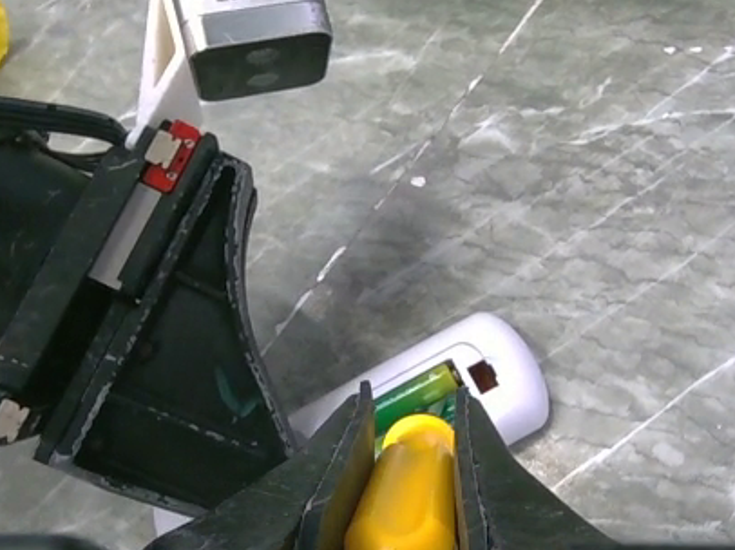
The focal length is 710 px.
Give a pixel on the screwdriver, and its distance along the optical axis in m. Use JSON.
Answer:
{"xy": [399, 520], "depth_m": 0.083}

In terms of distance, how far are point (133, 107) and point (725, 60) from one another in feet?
0.952

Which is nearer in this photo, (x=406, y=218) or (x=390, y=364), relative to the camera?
(x=390, y=364)

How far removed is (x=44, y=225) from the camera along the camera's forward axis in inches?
7.98

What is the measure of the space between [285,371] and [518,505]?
206 mm

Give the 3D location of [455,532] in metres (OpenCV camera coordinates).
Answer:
(0.010, 0.029, 0.077)

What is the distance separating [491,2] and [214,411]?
0.241 meters

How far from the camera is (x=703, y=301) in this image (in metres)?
0.243

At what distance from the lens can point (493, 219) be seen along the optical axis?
0.288 m

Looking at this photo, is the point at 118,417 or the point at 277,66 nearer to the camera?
the point at 118,417

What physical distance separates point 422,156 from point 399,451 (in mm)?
219

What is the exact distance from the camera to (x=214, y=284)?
0.706 feet

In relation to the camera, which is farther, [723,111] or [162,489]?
[723,111]

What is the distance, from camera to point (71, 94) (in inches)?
16.35

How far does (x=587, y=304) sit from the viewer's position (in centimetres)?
25.6

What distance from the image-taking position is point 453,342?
0.807ft

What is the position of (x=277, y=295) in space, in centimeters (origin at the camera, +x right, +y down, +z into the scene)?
(-3.7, 0.9, 30.4)

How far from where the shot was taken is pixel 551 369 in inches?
9.81
